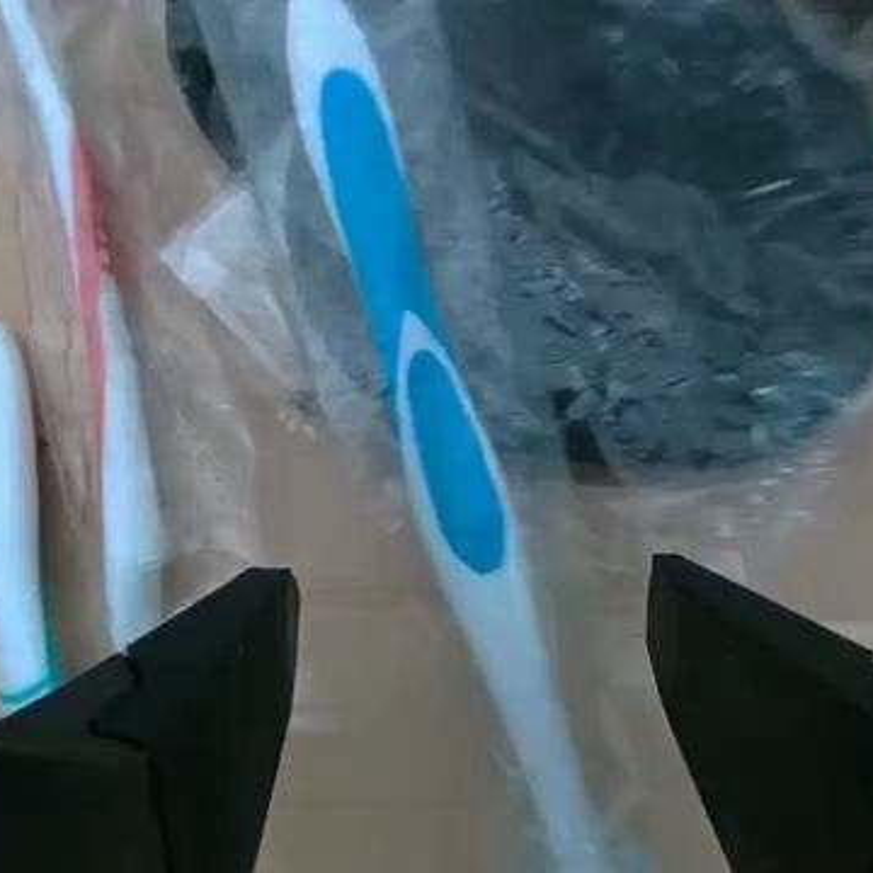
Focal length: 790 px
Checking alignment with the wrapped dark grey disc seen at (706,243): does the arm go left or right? Right
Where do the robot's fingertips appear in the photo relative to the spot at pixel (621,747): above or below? Above
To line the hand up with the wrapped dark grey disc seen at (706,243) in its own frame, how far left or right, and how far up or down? Right: 39 mm and up: 43 mm
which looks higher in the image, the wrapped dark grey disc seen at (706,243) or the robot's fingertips The wrapped dark grey disc seen at (706,243)
